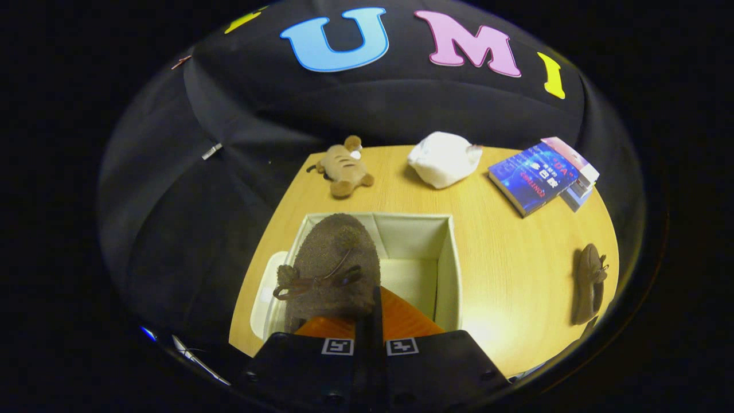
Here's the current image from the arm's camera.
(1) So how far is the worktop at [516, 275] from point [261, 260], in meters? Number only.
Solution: 0.580
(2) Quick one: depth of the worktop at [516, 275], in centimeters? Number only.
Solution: 27.0
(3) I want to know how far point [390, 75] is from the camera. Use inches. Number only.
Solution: 16.9
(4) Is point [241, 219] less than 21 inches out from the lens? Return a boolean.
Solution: false
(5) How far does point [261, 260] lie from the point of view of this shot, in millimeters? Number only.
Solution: 404
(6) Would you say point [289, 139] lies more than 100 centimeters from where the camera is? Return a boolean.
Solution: false
